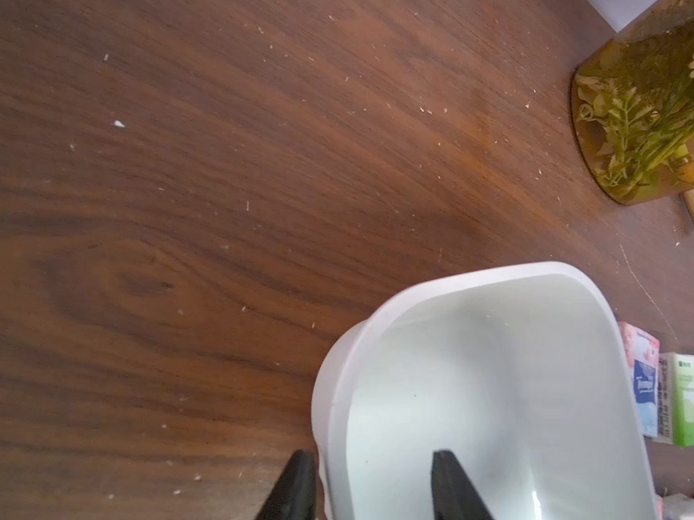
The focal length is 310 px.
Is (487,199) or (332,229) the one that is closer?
(332,229)

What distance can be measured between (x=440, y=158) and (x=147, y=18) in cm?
16.4

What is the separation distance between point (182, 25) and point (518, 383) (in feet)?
0.86

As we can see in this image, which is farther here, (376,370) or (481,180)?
(481,180)

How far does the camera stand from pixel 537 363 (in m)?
0.18

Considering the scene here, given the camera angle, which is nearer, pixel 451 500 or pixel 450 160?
pixel 451 500

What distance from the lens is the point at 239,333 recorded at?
5.75 inches

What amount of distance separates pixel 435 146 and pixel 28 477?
238 mm

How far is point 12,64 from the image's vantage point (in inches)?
5.42

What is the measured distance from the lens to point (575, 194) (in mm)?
263

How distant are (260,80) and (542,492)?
0.29m

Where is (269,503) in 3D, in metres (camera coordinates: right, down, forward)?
(-0.018, 0.053, 0.072)

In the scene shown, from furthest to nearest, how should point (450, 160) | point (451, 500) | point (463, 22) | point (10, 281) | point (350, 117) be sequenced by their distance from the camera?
point (463, 22) > point (450, 160) > point (350, 117) > point (10, 281) > point (451, 500)

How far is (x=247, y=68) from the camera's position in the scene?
17.1 centimetres

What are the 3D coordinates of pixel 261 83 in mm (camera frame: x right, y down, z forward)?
(-42, -84, 172)

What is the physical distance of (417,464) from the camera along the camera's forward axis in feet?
0.53

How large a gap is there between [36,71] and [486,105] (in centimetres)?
24.9

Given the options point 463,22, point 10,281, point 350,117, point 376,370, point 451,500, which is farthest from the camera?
point 463,22

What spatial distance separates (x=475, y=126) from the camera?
227 mm

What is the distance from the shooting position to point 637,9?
1.082ft

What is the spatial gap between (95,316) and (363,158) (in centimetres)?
14.1

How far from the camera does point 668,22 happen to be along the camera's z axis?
22.1cm

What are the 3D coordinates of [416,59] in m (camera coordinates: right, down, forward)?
(0.049, -0.127, 0.216)
